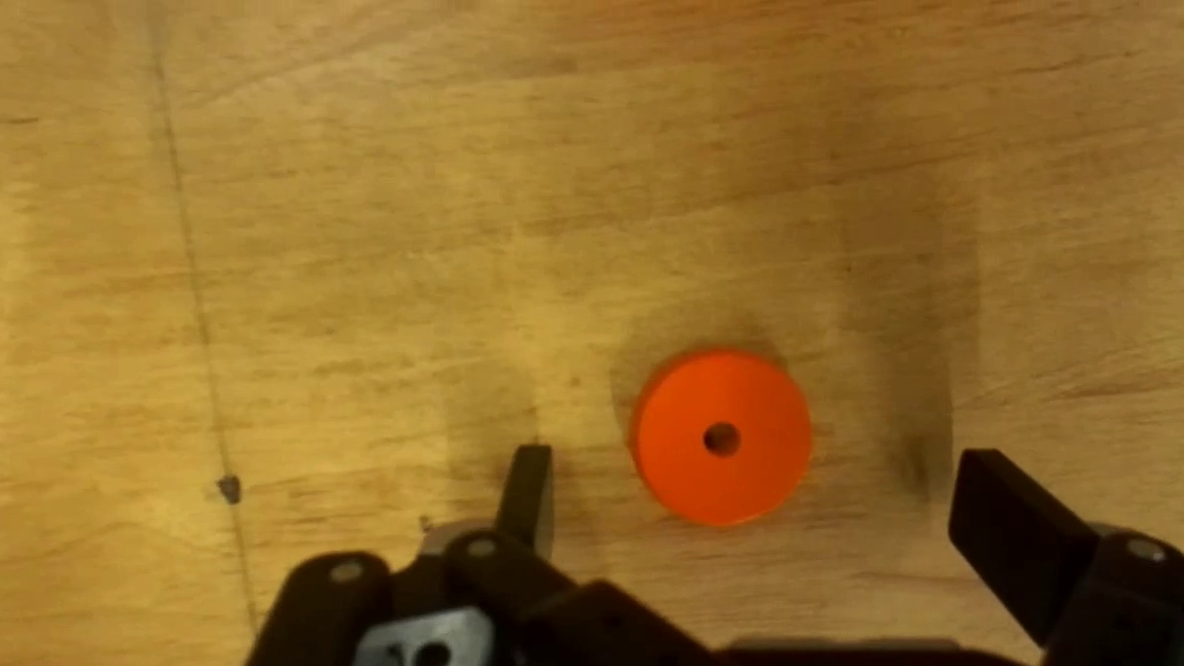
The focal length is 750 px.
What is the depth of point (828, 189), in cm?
15.7
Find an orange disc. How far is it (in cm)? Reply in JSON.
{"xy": [719, 428], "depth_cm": 15.8}
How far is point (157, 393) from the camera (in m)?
0.158
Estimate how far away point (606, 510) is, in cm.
16.6
